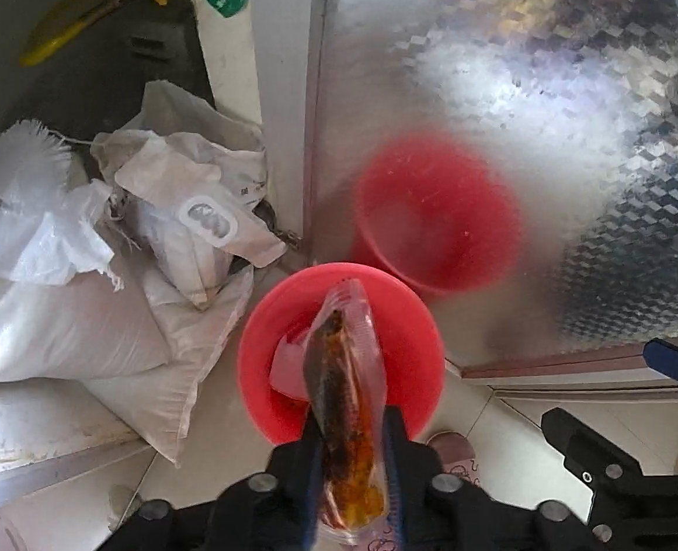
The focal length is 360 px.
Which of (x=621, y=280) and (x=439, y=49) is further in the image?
(x=621, y=280)

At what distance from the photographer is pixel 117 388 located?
388 millimetres

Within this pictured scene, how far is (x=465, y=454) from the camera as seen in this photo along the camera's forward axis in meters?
0.544

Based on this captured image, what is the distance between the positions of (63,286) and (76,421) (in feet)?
0.623

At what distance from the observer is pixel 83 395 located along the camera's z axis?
14.06 inches

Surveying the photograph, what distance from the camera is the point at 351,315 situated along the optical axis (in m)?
0.104

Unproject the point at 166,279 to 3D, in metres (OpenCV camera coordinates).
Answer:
(-0.226, 0.000, 0.432)

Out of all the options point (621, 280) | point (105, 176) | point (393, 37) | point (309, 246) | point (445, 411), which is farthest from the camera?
point (445, 411)

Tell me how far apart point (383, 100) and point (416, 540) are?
197 mm

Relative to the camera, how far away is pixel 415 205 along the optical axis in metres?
0.258

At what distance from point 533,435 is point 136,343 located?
2.332 feet

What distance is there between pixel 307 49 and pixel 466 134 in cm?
9.4

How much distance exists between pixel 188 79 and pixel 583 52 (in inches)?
12.64

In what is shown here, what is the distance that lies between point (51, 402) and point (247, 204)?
1.047 feet

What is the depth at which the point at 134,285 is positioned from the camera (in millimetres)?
371

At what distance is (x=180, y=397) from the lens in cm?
42.1

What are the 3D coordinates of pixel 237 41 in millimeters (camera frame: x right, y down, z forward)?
(-68, -158, 196)

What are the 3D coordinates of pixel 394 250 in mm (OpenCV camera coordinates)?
(54, -24, 345)

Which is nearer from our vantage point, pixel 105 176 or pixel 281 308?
pixel 105 176

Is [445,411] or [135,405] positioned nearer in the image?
[135,405]

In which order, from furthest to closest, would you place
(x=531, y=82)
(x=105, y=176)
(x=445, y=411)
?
(x=445, y=411)
(x=105, y=176)
(x=531, y=82)

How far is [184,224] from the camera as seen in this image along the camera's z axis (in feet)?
1.150

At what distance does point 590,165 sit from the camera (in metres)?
0.132
